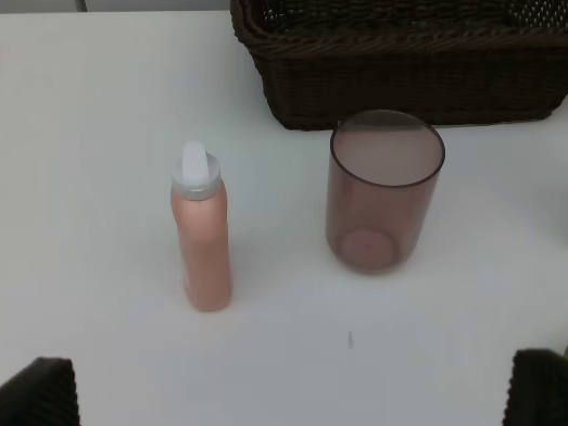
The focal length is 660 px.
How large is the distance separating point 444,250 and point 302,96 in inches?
6.29

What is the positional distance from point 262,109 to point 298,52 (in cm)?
11.5

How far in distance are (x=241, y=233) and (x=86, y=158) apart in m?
0.149

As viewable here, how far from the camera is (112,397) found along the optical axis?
401 millimetres

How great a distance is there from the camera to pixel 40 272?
1.505 ft

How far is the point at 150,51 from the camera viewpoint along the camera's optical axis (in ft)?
2.047

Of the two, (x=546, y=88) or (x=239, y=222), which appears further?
(x=546, y=88)

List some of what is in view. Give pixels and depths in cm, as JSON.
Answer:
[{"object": "pink white-capped bottle", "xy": [202, 233], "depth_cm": 38.1}, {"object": "dark brown basket", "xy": [411, 47], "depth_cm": 46.6}, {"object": "mauve cup", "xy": [381, 190], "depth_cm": 38.5}]

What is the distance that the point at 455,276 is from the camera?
464mm

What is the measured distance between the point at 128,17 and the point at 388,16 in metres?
0.257

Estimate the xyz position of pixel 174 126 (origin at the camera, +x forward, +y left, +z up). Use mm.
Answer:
(558, 93, 73)

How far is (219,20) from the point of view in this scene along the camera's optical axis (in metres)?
0.659

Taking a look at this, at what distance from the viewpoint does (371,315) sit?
0.441 m

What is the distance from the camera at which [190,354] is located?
0.420 metres

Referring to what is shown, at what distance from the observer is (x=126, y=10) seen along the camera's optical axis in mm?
683

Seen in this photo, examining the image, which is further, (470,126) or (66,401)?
(470,126)

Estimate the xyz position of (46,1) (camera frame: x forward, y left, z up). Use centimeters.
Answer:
(66.9, 24.2, 21.5)

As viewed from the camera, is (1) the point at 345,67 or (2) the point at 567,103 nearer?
(1) the point at 345,67
